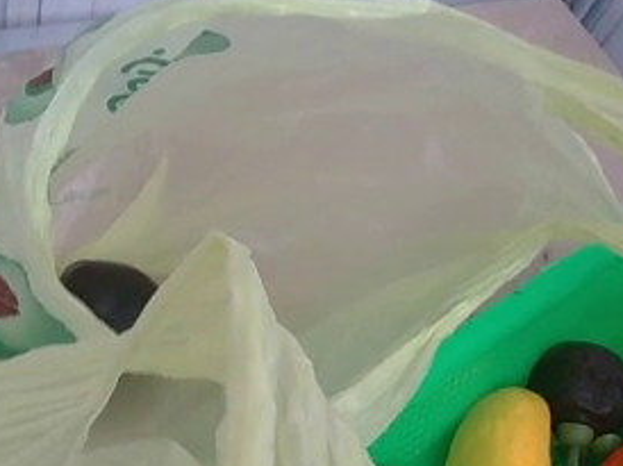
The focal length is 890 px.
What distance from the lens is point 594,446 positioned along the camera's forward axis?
0.50 metres

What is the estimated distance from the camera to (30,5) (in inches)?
24.45

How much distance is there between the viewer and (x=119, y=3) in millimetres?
660

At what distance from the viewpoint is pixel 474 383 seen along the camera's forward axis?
0.46 meters

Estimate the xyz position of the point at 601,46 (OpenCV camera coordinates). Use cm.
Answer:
(28.6, -18.2, 89.1)

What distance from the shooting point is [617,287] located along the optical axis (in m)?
0.54

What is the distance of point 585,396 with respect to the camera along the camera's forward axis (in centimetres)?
49.4

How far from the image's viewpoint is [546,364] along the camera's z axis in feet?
1.69

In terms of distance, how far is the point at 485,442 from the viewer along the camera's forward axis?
1.493ft

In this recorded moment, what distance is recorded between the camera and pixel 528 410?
1.549 ft

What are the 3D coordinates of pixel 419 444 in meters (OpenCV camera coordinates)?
(0.058, 0.114, 0.468)
